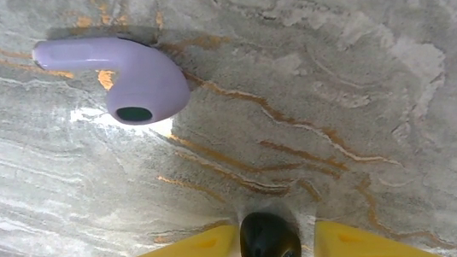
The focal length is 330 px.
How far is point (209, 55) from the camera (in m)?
0.072
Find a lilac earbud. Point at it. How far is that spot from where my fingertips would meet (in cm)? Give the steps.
Where the fingertips would meet: pixel (277, 238), depth ≈ 9.3 cm
Lilac earbud: pixel (127, 82), depth ≈ 6.2 cm
Ahead = object depth − fingertip depth = 6.2 − 9.3 = -3.1 cm
Right of the fingertips ≈ -2.8 cm
Down from the fingertips ≈ -4.1 cm
Distance = √(ahead² + right² + down²) = √((-3.1)² + (-2.8)² + (-4.1)²) = 5.9 cm
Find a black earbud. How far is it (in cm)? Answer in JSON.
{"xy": [262, 243], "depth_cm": 8.4}
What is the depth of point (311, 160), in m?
0.083
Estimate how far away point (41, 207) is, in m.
0.091
